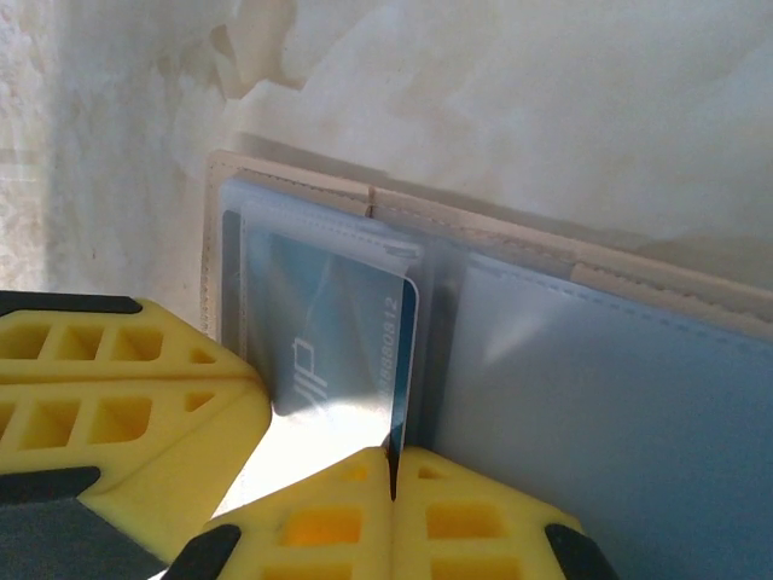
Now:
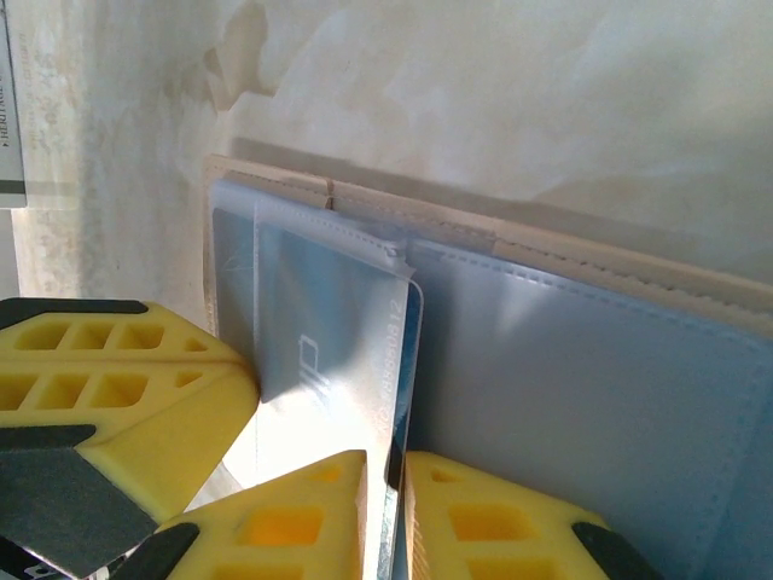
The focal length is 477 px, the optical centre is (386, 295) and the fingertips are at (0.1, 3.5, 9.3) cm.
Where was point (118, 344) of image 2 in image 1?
[112, 354]
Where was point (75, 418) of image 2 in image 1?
[72, 459]
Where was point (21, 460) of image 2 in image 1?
[7, 517]
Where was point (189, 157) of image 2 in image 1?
[188, 147]
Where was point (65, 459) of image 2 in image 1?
[65, 511]
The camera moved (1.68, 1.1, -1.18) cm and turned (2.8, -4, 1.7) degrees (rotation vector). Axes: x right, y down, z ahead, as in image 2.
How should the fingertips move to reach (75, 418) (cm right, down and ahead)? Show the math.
Same point in image 1: (72, 459)
Lens distortion: small
Without the rotation = (72, 459) rotated by (-2.8, 4, -1.7) degrees = (118, 487)
Disparity in y = 487 - 418 = 69 px
Pixels from centre = 487 - 295 = 192 px
Depth = (focal length * move down - pixels from centre * move ahead) / disparity = (477 * 1.1 - 192 * (-1.18)) / 69 = (524.7 - (-226.56)) / 69 = 751.26 / 69 = 10.9 cm
Right of the camera = (x - centre x) * depth / focal length = (75 - 386) * 10.9 / 477 = -7.1 cm
Down from the camera = (y - centre y) * depth / focal length = (418 - 295) * 10.9 / 477 = 2.8 cm
Offset = (right, down, depth) - fingertips = (-7.1, 2.8, 10.9) - (0.1, 3.5, 9.3) = (-7.2, -0.7, 1.6) cm
Between the fingers? no
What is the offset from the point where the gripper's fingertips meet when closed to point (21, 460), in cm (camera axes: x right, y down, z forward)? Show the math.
Same point in image 1: (7, 517)
Lens distortion: small
Without the rotation = (7, 517) rotated by (-2.8, 4, -1.7) degrees = (57, 544)
Disparity in y = 544 - 460 = 84 px
Pixels from centre = 544 - 295 = 249 px
Depth = (focal length * move down - pixels from centre * move ahead) / disparity = (477 * 1.1 - 249 * (-1.18)) / 84 = (524.7 - (-293.82)) / 84 = 818.52 / 84 = 9.7 cm
Right of the camera = (x - centre x) * depth / focal length = (21 - 386) * 9.7 / 477 = -7.4 cm
Down from the camera = (y - centre y) * depth / focal length = (460 - 295) * 9.7 / 477 = 3.4 cm
Offset = (right, down, depth) - fingertips = (-7.4, 3.4, 9.7) - (0.1, 3.5, 9.3) = (-7.5, -0.1, 0.4) cm
Between the fingers? no
